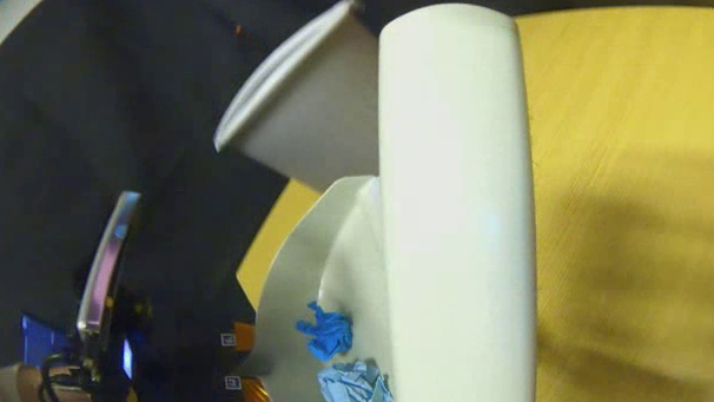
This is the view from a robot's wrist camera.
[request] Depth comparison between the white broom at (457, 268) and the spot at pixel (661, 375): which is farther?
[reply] That's the spot at pixel (661, 375).
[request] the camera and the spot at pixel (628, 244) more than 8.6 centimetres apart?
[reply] Yes
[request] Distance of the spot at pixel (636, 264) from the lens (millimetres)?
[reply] 160 millimetres or so.
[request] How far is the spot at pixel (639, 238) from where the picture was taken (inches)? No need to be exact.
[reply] The camera is 7 inches from the spot at pixel (639, 238).
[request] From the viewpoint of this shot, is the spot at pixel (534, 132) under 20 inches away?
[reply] Yes
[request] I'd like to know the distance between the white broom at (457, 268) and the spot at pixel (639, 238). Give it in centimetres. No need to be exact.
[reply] 16 centimetres or so.
